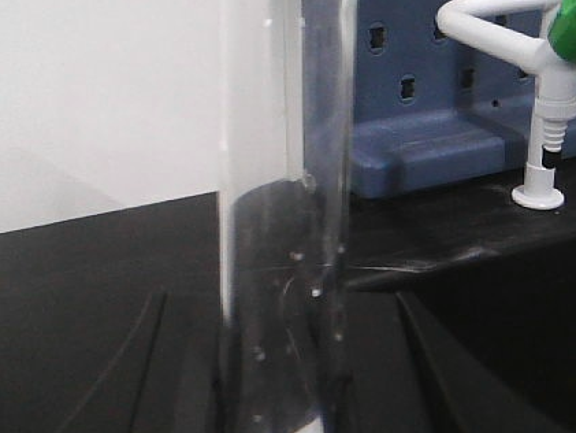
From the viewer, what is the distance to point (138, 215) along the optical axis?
64.4 centimetres

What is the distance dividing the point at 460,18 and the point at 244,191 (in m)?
0.42

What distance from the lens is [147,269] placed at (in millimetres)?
558

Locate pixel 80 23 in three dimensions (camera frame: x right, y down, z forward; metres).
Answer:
(-0.180, -0.167, 0.577)

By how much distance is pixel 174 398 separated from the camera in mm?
87

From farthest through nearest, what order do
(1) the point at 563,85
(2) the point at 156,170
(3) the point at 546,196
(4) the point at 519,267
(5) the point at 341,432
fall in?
1. (2) the point at 156,170
2. (3) the point at 546,196
3. (4) the point at 519,267
4. (1) the point at 563,85
5. (5) the point at 341,432

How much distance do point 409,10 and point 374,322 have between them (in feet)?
1.92

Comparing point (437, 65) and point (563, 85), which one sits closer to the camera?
point (563, 85)

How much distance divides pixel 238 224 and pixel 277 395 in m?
0.03

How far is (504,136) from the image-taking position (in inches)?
25.51

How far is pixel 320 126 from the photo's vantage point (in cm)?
9.2

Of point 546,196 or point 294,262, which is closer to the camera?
point 294,262

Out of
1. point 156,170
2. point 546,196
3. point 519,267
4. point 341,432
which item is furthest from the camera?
point 156,170

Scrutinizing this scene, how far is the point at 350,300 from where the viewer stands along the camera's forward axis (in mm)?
107

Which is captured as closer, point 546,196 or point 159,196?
point 546,196

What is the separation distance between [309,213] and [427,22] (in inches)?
23.69

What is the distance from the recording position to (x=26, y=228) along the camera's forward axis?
638 mm

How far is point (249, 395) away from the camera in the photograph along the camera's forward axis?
99 mm

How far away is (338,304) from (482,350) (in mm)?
520

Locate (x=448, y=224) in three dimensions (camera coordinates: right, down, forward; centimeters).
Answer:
(13.9, 0.6, 59.5)

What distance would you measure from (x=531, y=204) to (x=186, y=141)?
325mm

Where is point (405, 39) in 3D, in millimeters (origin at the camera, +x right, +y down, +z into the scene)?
(114, -172, 651)

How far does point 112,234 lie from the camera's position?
2.013 ft
